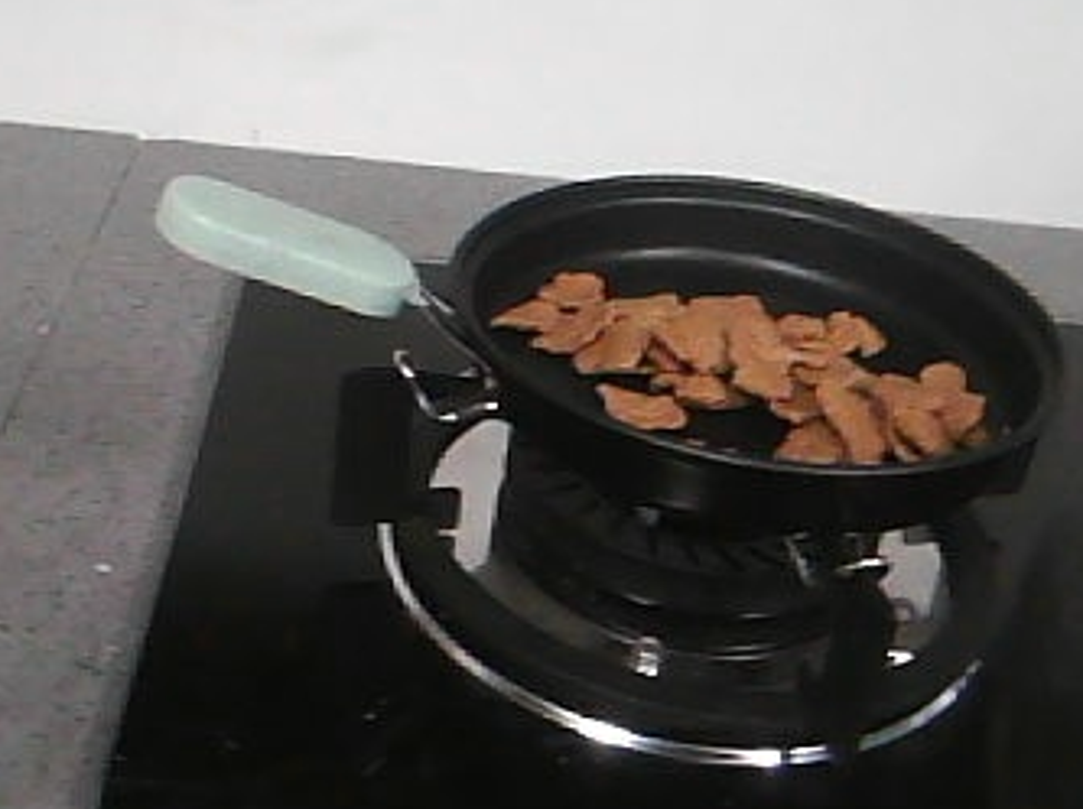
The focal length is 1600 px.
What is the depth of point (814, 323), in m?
0.468
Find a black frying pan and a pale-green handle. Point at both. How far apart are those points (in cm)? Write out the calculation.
Black frying pan: pixel (655, 235), depth ≈ 49.7 cm
Pale-green handle: pixel (235, 229), depth ≈ 37.3 cm
Difference across the image ≈ 11.0 cm
Depth difference = 49.7 − 37.3 = 12.4 cm
Total distance = √(difference across the image² + depth difference²) = √(11.0² + 12.4²) = 16.6 cm
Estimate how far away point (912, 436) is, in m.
0.409
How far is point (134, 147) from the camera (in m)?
0.685
